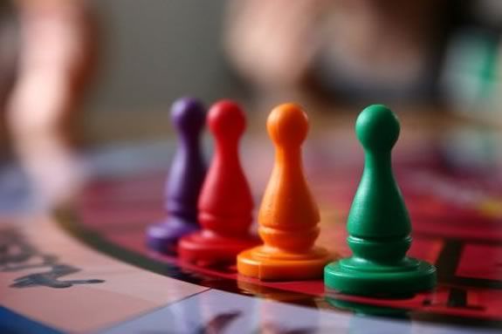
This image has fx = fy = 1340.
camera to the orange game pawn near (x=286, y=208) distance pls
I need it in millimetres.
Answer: 195 mm.
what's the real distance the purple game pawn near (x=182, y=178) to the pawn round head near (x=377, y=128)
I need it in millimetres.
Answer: 50 mm.
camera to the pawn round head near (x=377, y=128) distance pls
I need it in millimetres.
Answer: 184 mm.
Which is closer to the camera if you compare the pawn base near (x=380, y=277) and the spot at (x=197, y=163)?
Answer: The pawn base near (x=380, y=277).
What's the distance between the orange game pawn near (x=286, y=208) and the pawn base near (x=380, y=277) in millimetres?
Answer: 20 mm.
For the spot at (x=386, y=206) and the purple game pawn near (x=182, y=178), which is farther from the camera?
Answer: The purple game pawn near (x=182, y=178).
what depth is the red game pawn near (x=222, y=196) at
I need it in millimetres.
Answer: 209 mm.
